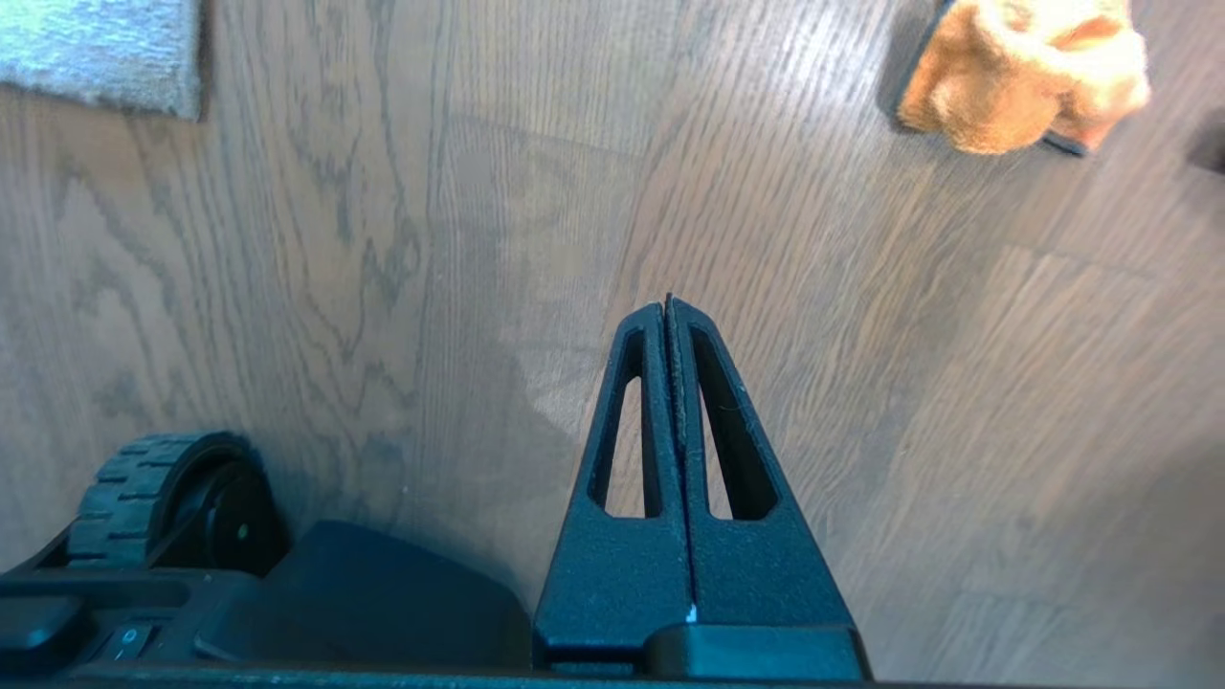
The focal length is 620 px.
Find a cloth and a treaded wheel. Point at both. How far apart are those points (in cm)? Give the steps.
Cloth: pixel (1031, 65), depth ~ 29.0 cm
Treaded wheel: pixel (142, 484), depth ~ 39.2 cm
Offset in the image plane ~ 55.1 cm
Depth offset = 39.2 - 29.0 = 10.2 cm
Straight-line distance = sqrt(offset in the image plane**2 + depth offset**2) = sqrt(55.1**2 + 10.2**2) = 56.0 cm
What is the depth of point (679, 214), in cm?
40.8
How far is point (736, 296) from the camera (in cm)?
43.3
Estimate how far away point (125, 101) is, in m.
0.37
